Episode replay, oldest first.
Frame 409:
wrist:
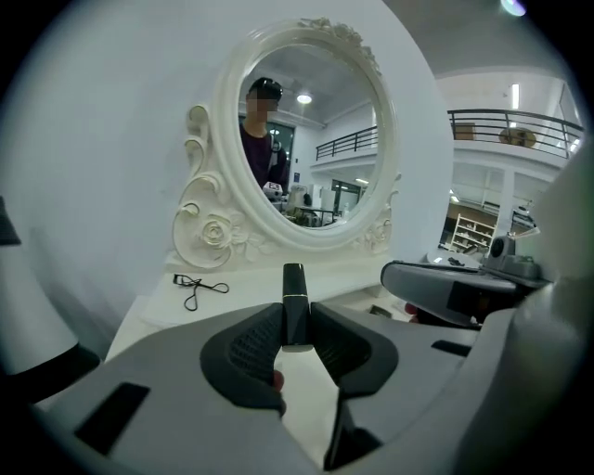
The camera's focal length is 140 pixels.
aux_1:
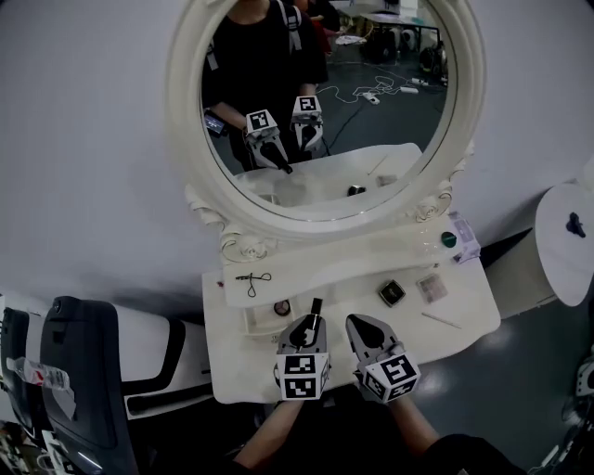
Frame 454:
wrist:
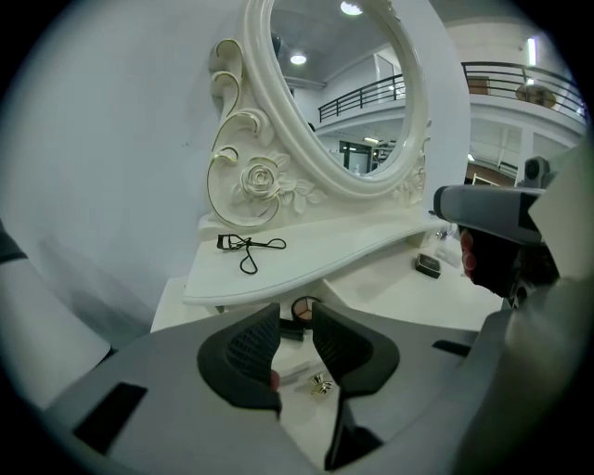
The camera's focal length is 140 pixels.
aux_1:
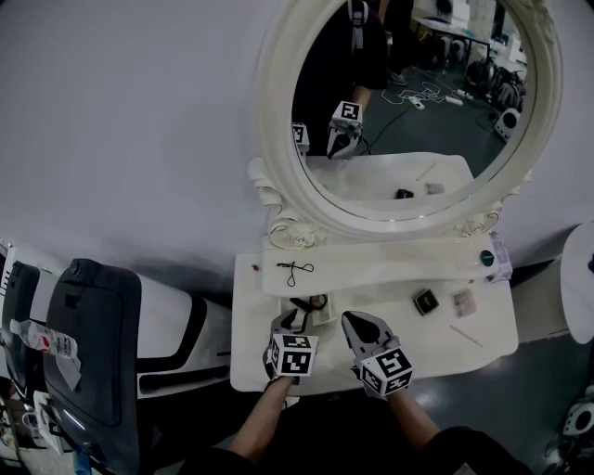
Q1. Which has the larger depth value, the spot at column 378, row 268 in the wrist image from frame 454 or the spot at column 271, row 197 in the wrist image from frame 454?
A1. The spot at column 378, row 268 in the wrist image from frame 454 is more distant.

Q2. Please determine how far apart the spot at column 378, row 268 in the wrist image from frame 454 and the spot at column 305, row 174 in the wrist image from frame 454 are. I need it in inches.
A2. Close to 11 inches.

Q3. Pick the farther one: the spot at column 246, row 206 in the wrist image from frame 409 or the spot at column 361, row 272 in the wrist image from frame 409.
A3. The spot at column 361, row 272 in the wrist image from frame 409 is more distant.

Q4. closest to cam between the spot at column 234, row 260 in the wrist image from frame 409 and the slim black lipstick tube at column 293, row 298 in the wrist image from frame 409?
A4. The slim black lipstick tube at column 293, row 298 in the wrist image from frame 409 is closer to the camera.

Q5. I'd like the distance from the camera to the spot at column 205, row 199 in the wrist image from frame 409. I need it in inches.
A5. That's 9 inches.

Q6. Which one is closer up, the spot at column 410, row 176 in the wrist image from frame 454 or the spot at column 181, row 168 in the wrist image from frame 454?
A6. The spot at column 181, row 168 in the wrist image from frame 454, by the look of it.

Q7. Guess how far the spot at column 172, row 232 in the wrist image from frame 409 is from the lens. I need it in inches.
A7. About 9 inches from the camera.

